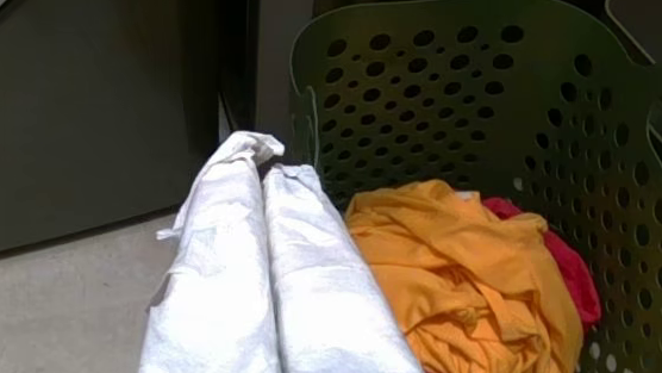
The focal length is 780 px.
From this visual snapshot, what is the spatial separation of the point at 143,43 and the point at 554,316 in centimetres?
42.1

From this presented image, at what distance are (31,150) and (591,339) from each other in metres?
0.54

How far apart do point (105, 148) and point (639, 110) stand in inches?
18.74

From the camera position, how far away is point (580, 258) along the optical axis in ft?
2.35

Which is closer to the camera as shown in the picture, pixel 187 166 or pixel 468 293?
pixel 468 293

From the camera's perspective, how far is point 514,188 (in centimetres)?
83.0

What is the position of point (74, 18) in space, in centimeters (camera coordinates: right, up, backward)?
(-21.8, 14.3, -63.6)

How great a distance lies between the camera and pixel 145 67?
2.332ft

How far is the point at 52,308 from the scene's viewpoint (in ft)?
2.64

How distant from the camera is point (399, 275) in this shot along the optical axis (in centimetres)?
67.3

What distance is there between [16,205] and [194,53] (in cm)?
25.1

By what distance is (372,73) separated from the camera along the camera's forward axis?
28.88 inches

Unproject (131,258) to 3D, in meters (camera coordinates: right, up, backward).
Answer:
(-0.228, -0.081, -0.855)

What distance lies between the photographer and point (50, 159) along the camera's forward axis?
2.437ft

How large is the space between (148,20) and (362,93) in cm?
21.0

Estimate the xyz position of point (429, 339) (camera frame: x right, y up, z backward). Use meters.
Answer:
(0.078, -0.128, -0.667)

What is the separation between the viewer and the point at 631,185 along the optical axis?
0.66 m

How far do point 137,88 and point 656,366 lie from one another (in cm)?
49.4

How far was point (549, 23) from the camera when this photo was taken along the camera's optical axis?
720 mm
